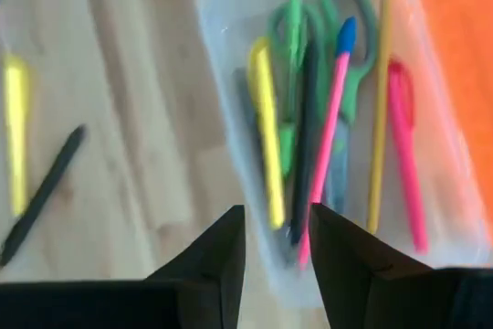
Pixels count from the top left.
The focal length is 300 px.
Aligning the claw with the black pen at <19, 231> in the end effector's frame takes 0.204m left and 0.084m down.
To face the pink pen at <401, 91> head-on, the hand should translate 0.093m right and 0.033m up.
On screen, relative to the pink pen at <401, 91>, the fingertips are lower.
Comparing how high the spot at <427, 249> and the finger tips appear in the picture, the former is lower.
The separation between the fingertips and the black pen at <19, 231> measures 0.249m.
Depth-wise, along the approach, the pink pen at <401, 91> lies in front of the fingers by 0.106m.
